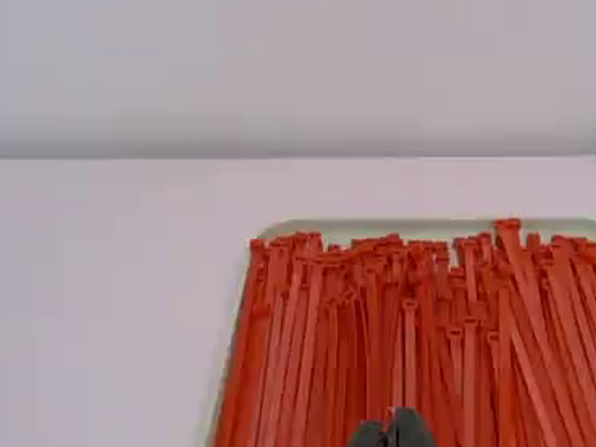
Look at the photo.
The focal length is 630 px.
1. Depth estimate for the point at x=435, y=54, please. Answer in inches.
I'd estimate 20.8 inches.
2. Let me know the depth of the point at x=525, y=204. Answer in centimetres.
Looks like 48.0 centimetres.
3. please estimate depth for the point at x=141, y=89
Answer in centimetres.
About 56.9 centimetres from the camera.
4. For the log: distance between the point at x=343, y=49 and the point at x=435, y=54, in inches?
Just about 3.1 inches.
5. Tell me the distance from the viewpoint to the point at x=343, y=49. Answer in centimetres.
Its depth is about 53.5 centimetres.
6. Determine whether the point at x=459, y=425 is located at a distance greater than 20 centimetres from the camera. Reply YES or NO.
YES.
